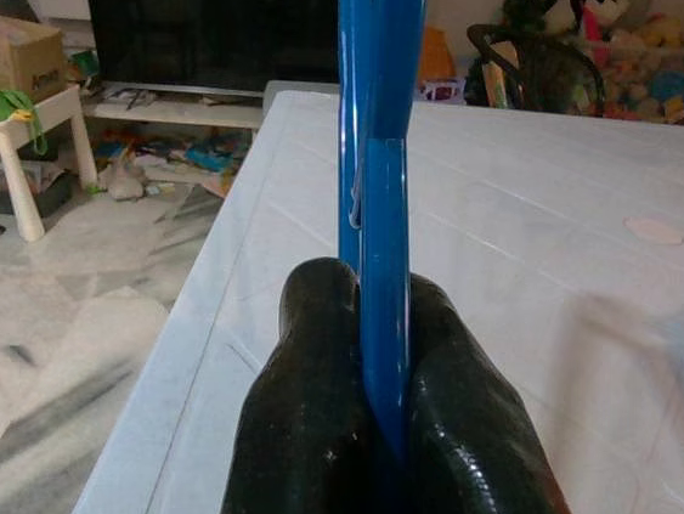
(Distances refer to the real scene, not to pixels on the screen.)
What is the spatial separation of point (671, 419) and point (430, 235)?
0.20 meters

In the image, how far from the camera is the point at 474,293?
1.108 feet

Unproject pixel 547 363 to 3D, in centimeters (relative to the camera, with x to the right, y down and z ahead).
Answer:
(11.7, 6.1, 28.3)

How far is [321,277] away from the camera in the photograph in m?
0.09

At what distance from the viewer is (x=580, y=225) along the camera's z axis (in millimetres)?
450

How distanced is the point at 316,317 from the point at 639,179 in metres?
0.62

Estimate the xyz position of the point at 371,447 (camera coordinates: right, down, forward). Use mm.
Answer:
(4, 24, 61)

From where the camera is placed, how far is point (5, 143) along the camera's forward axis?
4.775 feet

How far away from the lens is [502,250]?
39.4cm

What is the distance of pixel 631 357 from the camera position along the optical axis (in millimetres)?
296

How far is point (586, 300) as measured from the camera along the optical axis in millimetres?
343

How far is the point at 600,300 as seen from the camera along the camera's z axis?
345 millimetres

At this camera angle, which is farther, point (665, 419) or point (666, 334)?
point (666, 334)

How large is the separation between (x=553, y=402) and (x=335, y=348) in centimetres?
22.9

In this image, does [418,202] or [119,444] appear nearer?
[119,444]

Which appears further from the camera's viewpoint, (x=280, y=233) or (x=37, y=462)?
(x=37, y=462)

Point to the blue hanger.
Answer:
(382, 157)

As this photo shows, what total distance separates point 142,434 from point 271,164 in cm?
33.7
